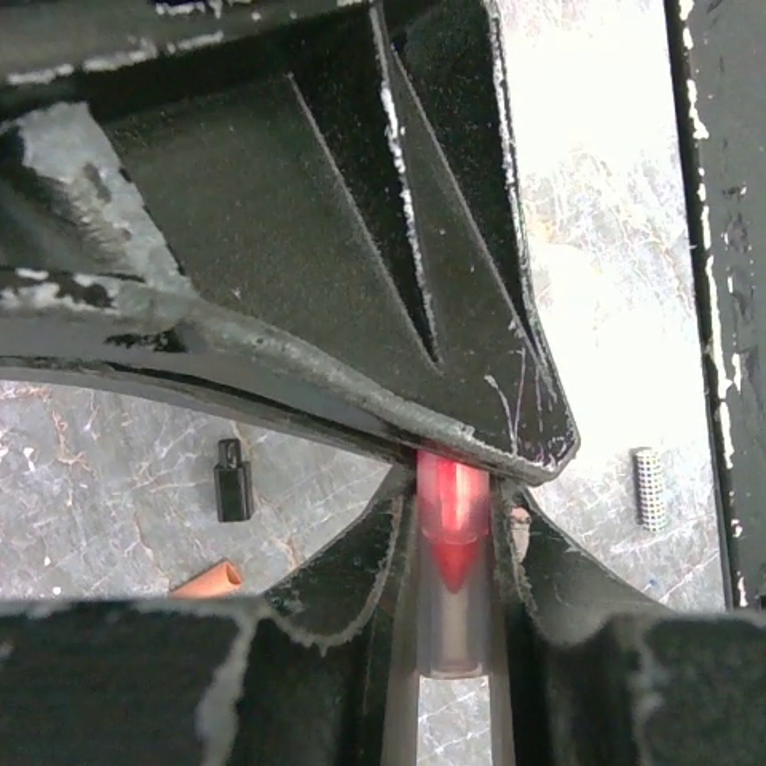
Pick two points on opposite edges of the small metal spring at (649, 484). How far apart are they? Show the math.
Physical span ≈ 3.8 cm
Endpoints: (645, 449), (655, 530)
Apparent span = √((655 − 645)² + (530 − 449)²) = 82 px
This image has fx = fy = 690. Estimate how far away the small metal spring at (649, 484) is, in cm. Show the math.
Distance from the camera = focal length × physical span / apparent span = 690 × 3.8 / 82 = 32.0 cm
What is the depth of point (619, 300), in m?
0.296
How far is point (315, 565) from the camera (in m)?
0.089
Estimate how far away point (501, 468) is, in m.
0.119
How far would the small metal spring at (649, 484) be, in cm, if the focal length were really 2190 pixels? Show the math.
Distance from the camera = focal length × physical span / apparent span = 2190 × 3.8 / 82 = 101.5 cm
